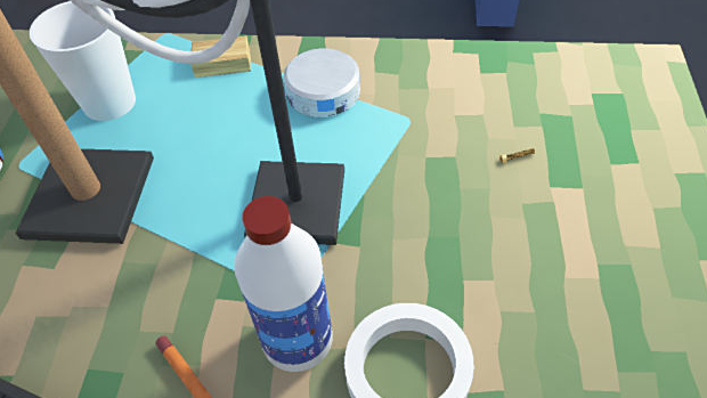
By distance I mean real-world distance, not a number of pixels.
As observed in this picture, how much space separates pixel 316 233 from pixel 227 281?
0.093m

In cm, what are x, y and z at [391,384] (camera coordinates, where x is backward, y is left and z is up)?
(-52.1, -3.2, -15.4)

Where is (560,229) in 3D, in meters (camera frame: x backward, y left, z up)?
(-0.608, -0.201, -0.030)

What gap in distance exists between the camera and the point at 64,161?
0.589 metres

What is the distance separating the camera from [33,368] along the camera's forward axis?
54.5cm

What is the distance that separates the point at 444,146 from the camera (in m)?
0.680

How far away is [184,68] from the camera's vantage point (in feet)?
2.531

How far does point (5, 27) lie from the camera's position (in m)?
0.485

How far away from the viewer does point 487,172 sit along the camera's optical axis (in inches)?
25.78

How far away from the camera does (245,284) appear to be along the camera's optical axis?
0.436m

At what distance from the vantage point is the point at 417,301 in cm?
56.7

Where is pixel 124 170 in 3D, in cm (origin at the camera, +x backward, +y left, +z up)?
(-65.6, 23.4, 2.9)

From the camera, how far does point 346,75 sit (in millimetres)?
701
